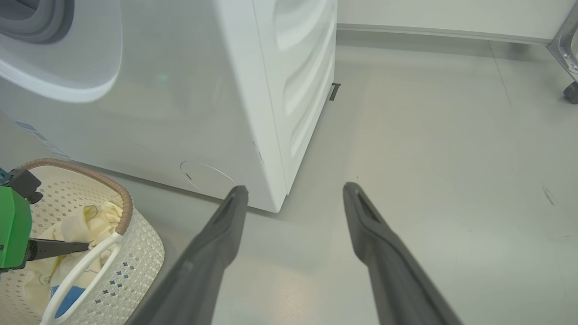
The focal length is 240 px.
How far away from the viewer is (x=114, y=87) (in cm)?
27.1

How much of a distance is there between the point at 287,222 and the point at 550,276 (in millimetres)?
400

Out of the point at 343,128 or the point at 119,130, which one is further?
the point at 343,128

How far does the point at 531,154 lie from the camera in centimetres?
46.4

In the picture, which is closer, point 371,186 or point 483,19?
point 371,186

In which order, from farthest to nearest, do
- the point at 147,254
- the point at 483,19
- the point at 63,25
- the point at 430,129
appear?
the point at 483,19 → the point at 430,129 → the point at 147,254 → the point at 63,25

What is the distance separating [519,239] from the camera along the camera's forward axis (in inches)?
14.39

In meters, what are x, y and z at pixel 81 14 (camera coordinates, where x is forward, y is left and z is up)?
(0.230, 0.202, 0.143)

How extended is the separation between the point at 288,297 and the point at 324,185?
201 mm

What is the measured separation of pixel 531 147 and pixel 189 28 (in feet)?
2.124

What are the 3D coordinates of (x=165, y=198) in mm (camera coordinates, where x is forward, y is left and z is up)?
(474, 238, -69)

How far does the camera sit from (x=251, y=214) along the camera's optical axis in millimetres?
441

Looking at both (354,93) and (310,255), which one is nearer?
(310,255)

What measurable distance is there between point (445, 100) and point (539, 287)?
42.9cm

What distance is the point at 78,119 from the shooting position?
0.369 metres

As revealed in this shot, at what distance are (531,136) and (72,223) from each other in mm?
859

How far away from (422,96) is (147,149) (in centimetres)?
62.2

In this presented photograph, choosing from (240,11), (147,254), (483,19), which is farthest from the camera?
(483,19)

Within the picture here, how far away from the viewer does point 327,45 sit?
0.483 meters

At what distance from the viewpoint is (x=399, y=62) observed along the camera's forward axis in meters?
0.723

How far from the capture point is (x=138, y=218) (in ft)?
1.069

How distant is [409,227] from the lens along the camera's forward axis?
0.398 m

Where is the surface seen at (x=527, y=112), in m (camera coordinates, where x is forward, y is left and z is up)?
(0.538, -0.557, 0.118)
